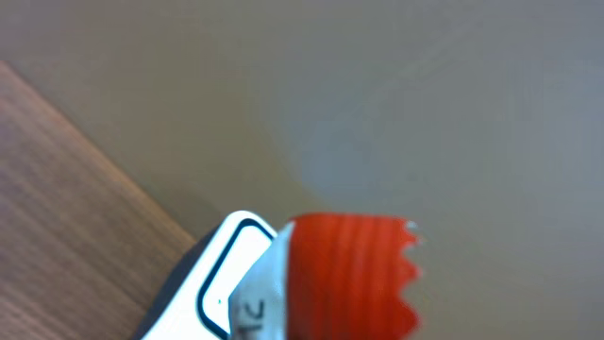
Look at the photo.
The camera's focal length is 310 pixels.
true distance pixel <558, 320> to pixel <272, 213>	33.0 centimeters.
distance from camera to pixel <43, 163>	22.8 centimeters.
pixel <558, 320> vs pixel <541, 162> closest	Pixel <541, 162>.
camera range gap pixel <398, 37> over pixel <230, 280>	4.3 centimeters.
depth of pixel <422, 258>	30.7 centimeters.
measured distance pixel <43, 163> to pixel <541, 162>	40.9 centimeters.
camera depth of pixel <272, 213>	29.7 centimeters.
